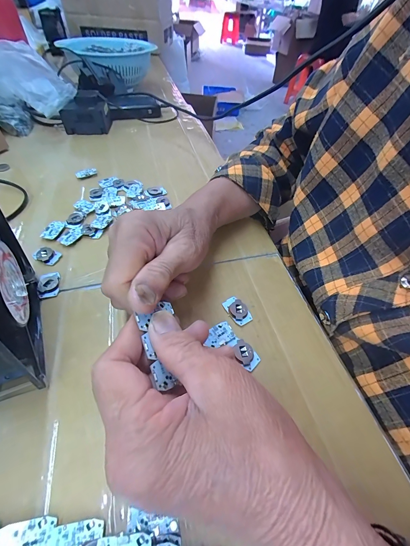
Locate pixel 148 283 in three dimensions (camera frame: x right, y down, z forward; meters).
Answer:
(-0.037, 0.006, 0.166)

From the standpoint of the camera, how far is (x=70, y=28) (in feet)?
3.054

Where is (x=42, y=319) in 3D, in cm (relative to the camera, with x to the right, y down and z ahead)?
(-14.7, 4.2, 23.4)

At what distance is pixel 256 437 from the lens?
0.107 metres

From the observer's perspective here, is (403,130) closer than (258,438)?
No

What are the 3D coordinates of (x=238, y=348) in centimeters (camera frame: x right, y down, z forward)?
(2.9, 6.4, 21.8)

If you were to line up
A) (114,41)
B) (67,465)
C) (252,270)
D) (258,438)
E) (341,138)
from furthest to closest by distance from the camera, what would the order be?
(114,41) > (252,270) > (341,138) > (67,465) > (258,438)

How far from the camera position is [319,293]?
0.234 metres

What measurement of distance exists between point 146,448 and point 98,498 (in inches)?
3.91

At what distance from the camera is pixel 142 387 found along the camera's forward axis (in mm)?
123

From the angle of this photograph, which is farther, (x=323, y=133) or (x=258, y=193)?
(x=258, y=193)

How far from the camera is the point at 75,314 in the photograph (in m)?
0.239

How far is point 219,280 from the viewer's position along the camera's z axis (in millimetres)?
268

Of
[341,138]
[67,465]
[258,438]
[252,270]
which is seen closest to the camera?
[258,438]

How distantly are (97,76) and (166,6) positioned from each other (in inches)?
26.93

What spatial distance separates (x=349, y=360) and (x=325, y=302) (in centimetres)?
5.8

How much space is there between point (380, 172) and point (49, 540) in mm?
321

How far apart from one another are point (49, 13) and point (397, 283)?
46.46 inches

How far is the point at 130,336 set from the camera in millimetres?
150

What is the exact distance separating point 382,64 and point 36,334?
0.354 metres

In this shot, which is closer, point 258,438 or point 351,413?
point 258,438

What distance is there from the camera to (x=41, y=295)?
0.802ft

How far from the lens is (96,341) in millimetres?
225
